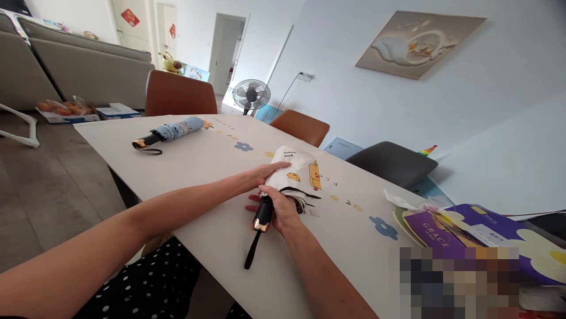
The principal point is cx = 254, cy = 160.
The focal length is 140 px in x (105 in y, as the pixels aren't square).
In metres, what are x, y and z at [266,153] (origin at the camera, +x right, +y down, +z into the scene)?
(0.051, -0.036, 0.561)

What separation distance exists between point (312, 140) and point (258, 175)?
734 mm

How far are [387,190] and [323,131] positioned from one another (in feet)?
1.857

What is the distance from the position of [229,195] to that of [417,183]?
64.48 inches

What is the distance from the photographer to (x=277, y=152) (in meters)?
0.400

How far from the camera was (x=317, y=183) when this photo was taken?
346 millimetres

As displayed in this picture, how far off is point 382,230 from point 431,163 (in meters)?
1.276

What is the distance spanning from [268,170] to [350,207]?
1.048ft

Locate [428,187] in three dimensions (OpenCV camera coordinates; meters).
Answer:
(1.441, 0.306, 1.127)

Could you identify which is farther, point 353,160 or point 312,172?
point 353,160

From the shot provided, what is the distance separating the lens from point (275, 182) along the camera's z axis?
0.983 ft

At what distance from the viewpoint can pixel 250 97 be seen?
1.574 m

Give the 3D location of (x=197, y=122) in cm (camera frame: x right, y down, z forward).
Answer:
(-22.2, -19.2, 53.0)

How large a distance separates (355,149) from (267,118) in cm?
120.3

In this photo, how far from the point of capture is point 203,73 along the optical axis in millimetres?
3656

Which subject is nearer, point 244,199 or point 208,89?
point 244,199

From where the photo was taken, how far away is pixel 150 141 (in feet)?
1.265

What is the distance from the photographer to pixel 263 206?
27.3 cm

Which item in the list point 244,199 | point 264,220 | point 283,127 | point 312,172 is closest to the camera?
point 264,220

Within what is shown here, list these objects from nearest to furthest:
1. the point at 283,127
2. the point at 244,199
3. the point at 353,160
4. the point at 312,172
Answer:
the point at 244,199, the point at 312,172, the point at 283,127, the point at 353,160

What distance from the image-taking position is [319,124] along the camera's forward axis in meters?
0.934

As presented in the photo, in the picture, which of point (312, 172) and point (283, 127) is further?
point (283, 127)

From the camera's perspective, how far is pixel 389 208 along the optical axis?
475mm
